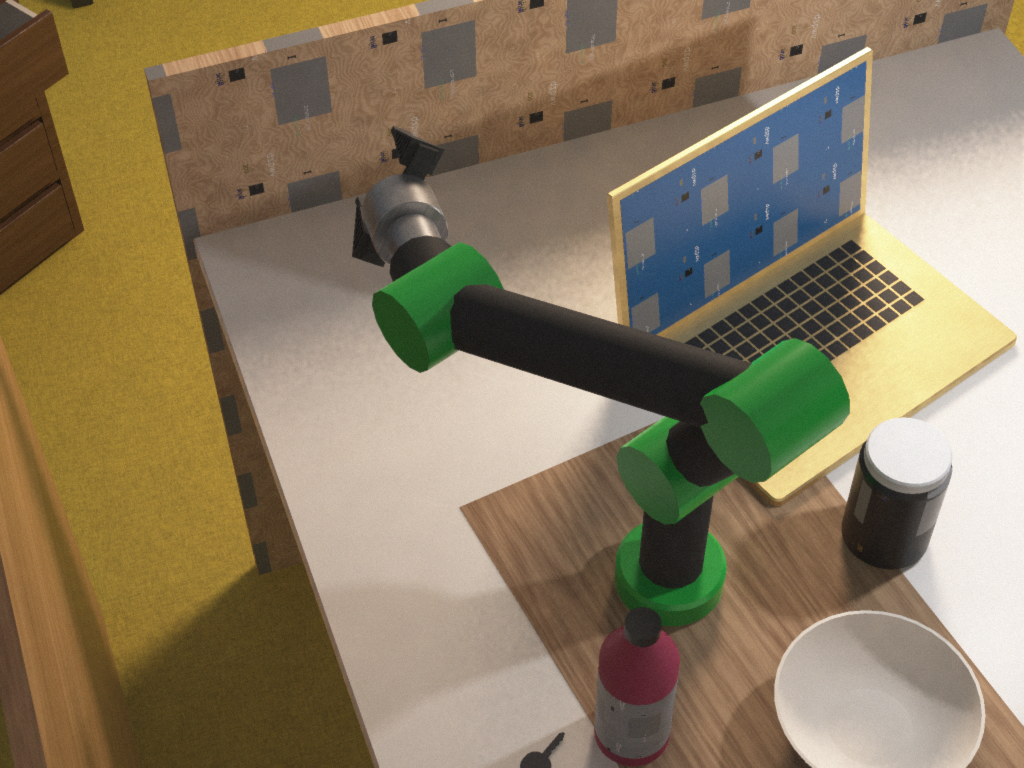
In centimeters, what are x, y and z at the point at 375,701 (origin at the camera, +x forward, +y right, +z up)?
(155.1, -12.4, -28.7)

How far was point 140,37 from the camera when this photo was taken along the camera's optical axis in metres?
3.19

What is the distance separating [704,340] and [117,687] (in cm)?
95.8

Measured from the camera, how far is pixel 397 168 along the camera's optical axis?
6.382 feet

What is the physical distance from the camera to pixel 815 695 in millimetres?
1542

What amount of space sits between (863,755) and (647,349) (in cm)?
44.3

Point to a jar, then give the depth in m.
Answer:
(897, 493), 1.541 m

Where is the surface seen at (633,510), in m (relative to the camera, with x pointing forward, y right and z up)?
(1.680, 0.119, -0.124)

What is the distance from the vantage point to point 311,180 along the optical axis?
191.2cm

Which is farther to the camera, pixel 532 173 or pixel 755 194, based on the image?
pixel 532 173

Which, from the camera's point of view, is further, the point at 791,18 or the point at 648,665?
the point at 791,18

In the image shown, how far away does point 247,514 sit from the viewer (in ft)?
7.66

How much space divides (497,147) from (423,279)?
59.3 cm

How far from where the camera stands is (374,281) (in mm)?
1872

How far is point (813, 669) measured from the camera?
5.071ft

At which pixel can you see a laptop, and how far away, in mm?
[796,264], 1867 mm

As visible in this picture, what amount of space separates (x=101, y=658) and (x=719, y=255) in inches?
35.58

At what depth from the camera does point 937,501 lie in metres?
1.56

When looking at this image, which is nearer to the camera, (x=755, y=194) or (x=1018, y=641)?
(x=1018, y=641)
